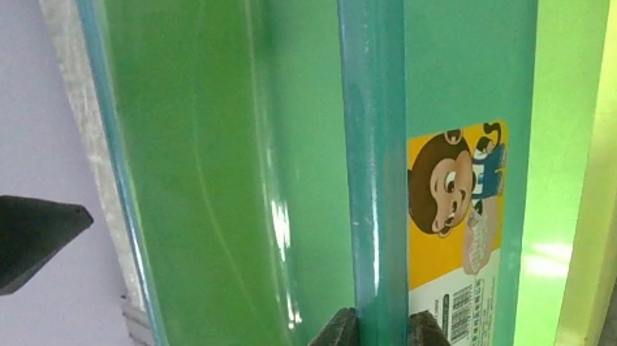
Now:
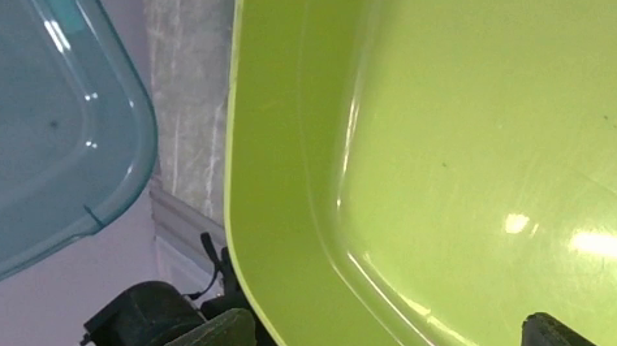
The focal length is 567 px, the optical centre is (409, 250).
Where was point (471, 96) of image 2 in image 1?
hidden
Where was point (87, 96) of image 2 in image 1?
hidden
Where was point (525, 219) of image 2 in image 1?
hidden
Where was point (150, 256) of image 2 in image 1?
out of view
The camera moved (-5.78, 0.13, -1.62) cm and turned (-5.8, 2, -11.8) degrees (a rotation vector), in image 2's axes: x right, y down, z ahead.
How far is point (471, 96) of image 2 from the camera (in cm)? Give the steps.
Same point in image 1: hidden, so can't triangulate
Depth ≈ 31.3 cm
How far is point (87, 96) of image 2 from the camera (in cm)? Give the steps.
Same point in image 1: hidden, so can't triangulate
Depth ≈ 40.5 cm
